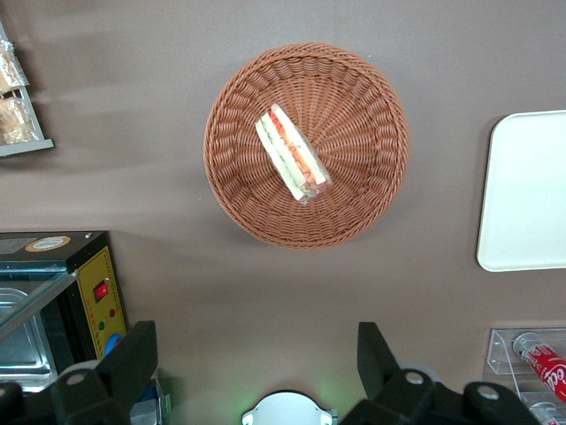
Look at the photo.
depth check: the spot at pixel (420, 245) beyond the spot at pixel (356, 43)? Return JSON.
Answer: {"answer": true}
how much further is the spot at pixel (97, 202) than the spot at pixel (396, 403) from the cam
Measure in centimetres. Return JSON.
Answer: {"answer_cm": 49}
Looking at this photo, what's the depth of the spot at pixel (437, 137), in centimetres? Return JSON.
Answer: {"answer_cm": 53}
What's the depth to the spot at pixel (210, 201), in centimetres? Return JSON.
Answer: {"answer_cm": 58}
I'm wondering how far the spot at pixel (437, 137) is from the spot at pixel (420, 245). Measure in centimetres. Return JSON.
Answer: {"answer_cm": 18}
At what distance from the camera does the spot at pixel (366, 128) appear, in centimetres? Return JSON.
Answer: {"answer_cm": 52}
What is the true 3D distance from the spot at pixel (210, 201) to the spot at pixel (396, 403), in centimetres? Return JSON.
Answer: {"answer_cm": 51}
